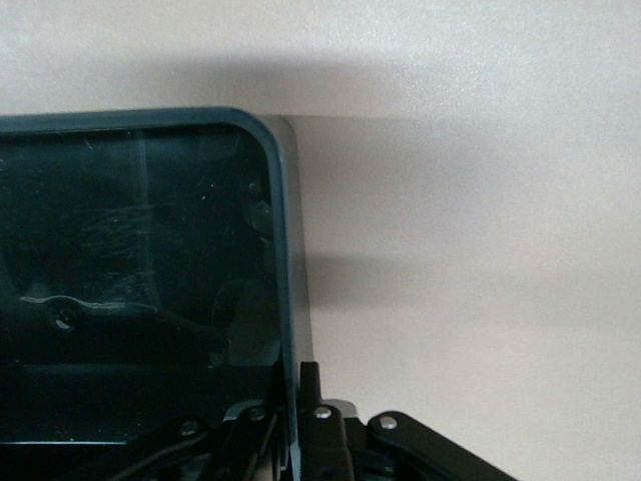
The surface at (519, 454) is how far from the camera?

It's roughly 26.9 cm from the lens.

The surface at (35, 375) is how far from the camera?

It's roughly 23.5 cm from the lens.

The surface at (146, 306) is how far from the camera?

It's roughly 22.0 cm from the lens.

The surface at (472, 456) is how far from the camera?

It's roughly 9.6 cm from the lens.

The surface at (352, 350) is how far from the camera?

It's roughly 24.1 cm from the lens.

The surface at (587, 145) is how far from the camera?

It's roughly 18.8 cm from the lens.

